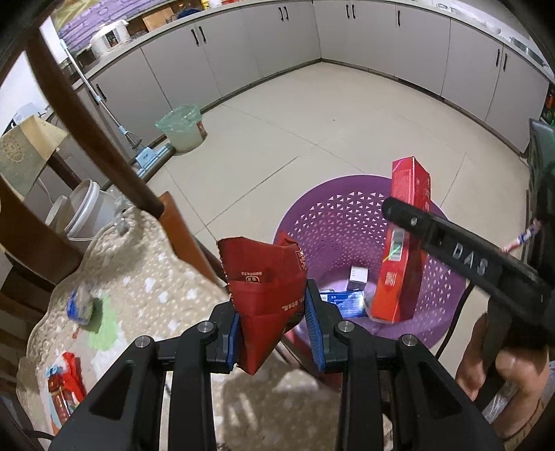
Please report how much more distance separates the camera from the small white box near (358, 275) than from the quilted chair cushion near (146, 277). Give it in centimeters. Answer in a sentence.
It's 16.3 centimetres deeper.
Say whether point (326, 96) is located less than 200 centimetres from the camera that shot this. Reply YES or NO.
YES.
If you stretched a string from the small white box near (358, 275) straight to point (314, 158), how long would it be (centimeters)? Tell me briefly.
Somewhere around 62.8 centimetres.
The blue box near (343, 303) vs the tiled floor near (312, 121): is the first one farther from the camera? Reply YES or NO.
NO.
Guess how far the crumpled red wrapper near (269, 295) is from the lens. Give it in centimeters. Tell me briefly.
About 8.4 centimetres.
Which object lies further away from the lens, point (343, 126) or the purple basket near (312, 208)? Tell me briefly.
Point (343, 126), by depth.
